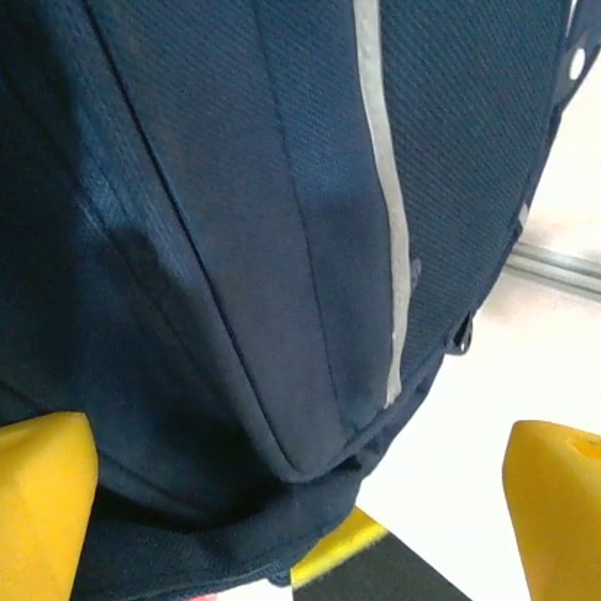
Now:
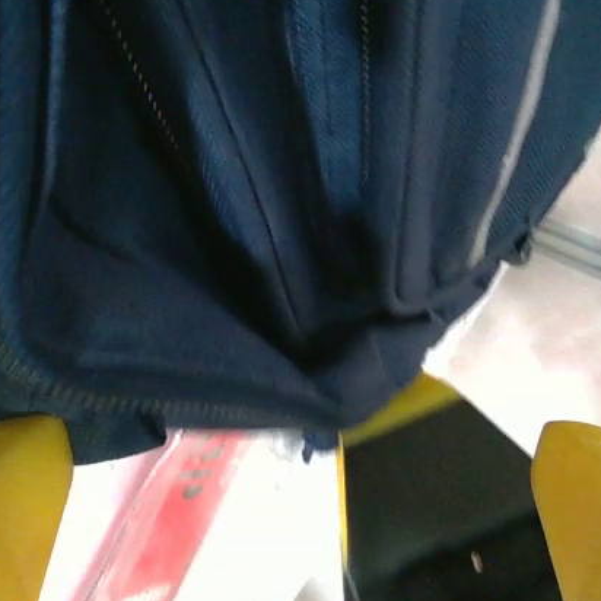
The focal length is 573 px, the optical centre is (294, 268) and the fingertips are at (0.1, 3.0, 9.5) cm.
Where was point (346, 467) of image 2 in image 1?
out of view
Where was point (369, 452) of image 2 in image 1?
[312, 592]
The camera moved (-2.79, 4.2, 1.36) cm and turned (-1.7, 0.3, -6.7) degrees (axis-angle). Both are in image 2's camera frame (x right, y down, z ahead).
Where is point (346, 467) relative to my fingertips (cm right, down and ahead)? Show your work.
Match in image 1: out of view, so can't triangulate
Depth ≈ 14.9 cm
Right of the camera = (x − centre x) × depth / focal length = (346 − 294) × 14.9 / 573 = 1.4 cm
Down from the camera = (y − centre y) × depth / focal length = (467 − 268) × 14.9 / 573 = 5.2 cm
Offset = (right, down, depth) − fingertips = (1.4, 5.2, 14.9) − (0.1, 3.0, 9.5) = (1.3, 2.2, 5.4) cm
Is that point where the fingertips would close? no
